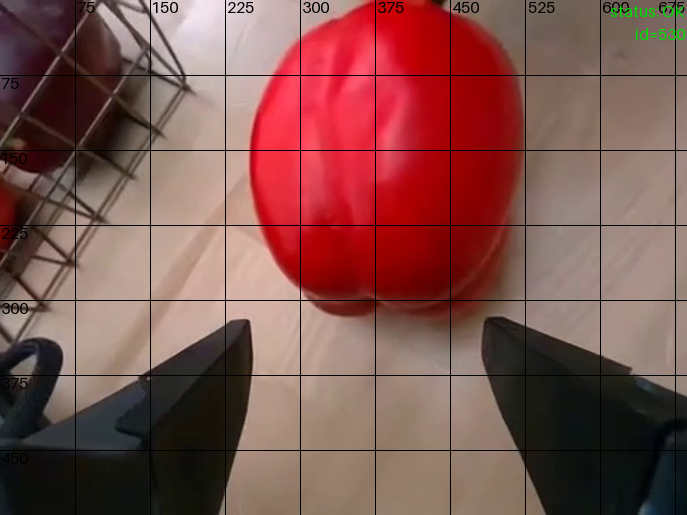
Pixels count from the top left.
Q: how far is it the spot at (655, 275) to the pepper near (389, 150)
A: 0.099 m
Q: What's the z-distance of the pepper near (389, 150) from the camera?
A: 0.104 m
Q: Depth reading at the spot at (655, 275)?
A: 0.145 m
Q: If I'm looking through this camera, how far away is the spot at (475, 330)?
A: 0.157 m
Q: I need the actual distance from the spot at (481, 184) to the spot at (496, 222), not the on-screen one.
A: 0.011 m
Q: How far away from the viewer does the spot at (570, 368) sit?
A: 0.077 m
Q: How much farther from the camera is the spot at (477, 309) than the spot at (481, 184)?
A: 0.050 m
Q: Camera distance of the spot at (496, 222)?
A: 0.114 m
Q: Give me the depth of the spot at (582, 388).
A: 0.071 m
